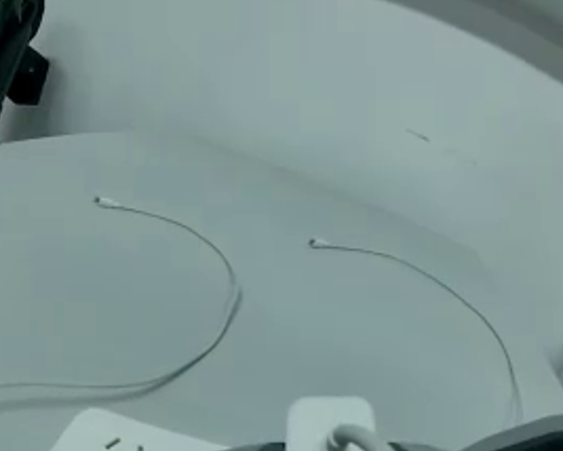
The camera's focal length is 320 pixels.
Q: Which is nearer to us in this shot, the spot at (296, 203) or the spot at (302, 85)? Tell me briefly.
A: The spot at (296, 203).
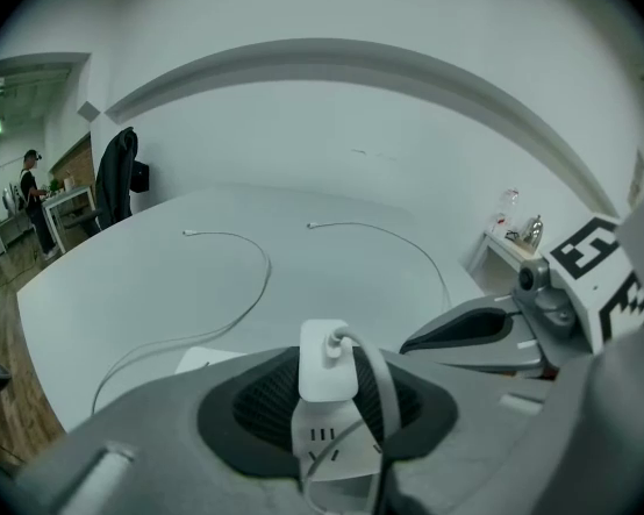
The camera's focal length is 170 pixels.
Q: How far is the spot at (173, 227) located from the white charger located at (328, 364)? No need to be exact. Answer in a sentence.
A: It comes to 506 mm.
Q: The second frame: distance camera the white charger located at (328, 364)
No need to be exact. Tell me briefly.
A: 92 mm.
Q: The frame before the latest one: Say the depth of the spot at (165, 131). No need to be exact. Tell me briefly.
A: 1269 mm or so.
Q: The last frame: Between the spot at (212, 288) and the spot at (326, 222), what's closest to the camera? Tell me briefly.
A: The spot at (212, 288), by the look of it.
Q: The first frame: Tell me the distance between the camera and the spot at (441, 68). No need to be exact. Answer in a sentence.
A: The spot at (441, 68) sits about 857 mm away.
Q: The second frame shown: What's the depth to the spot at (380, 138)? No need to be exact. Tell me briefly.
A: Approximately 781 mm.
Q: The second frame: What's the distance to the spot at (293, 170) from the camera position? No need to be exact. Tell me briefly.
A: 952 mm or so.
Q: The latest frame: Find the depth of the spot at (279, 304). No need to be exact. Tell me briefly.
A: Roughly 224 mm from the viewpoint.
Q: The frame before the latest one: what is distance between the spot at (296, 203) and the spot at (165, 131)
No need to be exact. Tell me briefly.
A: Best guess: 842 mm.
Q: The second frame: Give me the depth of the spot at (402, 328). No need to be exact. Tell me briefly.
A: Roughly 208 mm.
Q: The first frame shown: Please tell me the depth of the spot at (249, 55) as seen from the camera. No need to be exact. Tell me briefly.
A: Around 1077 mm.
